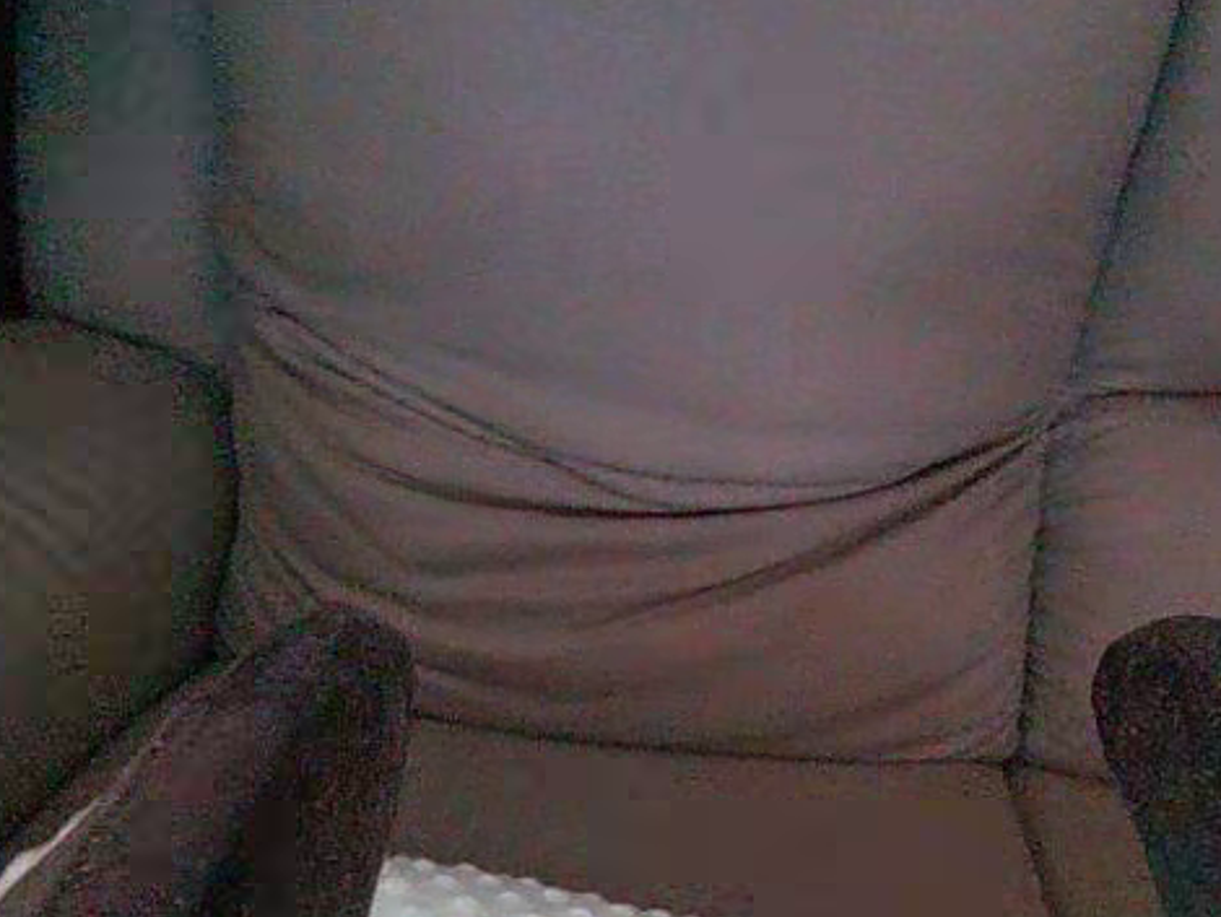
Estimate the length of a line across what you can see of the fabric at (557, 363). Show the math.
True size ≈ 47.6 cm
Opposite edges: (235, 363), (1066, 363)
Size in pixels = 1066 - 235 = 831 px
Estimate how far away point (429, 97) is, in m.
0.518
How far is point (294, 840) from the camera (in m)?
0.072
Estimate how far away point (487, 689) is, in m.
0.601
